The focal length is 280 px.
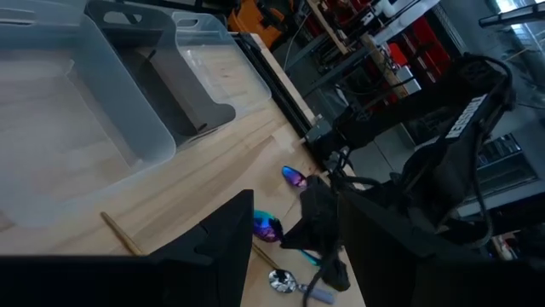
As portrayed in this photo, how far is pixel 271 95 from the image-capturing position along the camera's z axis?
71.8cm

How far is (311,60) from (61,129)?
3.549 m

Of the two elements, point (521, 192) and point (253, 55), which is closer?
point (253, 55)

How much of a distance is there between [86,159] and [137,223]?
9.2 centimetres

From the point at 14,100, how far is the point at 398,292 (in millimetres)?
375

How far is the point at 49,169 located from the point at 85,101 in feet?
0.330

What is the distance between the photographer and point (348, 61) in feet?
8.069

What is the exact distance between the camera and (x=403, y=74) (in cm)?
242.5

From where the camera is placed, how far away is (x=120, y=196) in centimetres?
31.3

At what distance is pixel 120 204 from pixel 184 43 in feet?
1.163

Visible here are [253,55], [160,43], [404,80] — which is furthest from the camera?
[404,80]

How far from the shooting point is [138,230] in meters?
0.310

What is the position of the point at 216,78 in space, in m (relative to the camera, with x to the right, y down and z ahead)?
(-0.121, -0.163, 0.578)

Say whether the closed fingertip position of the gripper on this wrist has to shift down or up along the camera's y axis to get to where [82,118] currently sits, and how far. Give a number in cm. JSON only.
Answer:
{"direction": "up", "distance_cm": 6.2}

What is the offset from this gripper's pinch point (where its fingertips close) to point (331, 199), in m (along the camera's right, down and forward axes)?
(0.070, 0.041, 0.273)

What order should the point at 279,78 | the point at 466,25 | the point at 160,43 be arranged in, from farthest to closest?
the point at 466,25 > the point at 279,78 > the point at 160,43

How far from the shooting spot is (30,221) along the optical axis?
243 mm

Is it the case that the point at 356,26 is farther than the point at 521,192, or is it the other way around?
the point at 521,192

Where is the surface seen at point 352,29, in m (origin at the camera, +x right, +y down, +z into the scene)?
(0.710, -1.151, 2.500)

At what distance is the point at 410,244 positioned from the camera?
0.063 metres

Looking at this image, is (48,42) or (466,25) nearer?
(48,42)

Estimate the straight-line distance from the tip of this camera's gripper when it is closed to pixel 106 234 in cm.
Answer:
26.1

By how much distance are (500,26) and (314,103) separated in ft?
8.891

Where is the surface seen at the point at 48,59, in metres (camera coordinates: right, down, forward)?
(-0.265, -0.113, 0.321)

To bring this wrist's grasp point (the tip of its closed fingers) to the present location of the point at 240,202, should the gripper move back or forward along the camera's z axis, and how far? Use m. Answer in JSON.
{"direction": "back", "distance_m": 0.020}

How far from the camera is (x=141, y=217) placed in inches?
12.59

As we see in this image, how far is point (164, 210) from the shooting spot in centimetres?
34.6
